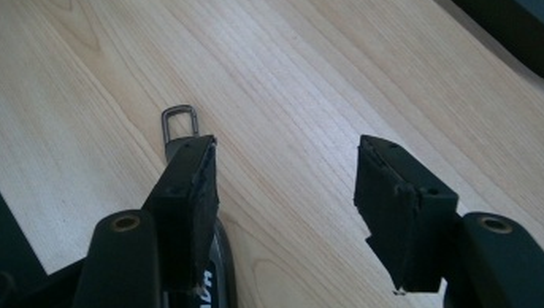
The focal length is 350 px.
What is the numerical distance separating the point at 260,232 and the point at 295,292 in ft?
0.122

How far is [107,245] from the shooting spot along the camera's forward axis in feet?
0.199

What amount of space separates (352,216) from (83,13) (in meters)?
0.223

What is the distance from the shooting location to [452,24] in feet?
0.732

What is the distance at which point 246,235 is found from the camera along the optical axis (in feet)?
0.647

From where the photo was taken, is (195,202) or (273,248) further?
(273,248)

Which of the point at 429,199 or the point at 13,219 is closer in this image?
the point at 429,199

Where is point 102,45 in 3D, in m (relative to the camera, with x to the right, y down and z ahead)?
(-0.114, -0.073, 0.223)

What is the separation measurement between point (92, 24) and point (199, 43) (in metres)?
0.076

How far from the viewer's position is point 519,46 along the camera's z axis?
21.1 cm

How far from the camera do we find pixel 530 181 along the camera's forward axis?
202mm

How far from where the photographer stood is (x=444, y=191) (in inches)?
2.78

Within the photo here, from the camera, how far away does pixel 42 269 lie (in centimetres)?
19.6

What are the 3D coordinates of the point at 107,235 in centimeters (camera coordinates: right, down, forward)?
(-3.1, 1.5, 6.3)

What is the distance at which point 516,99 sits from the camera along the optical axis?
0.212m

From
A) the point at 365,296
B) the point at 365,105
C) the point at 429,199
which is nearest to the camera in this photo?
the point at 429,199

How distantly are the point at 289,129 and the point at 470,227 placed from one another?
0.489 feet
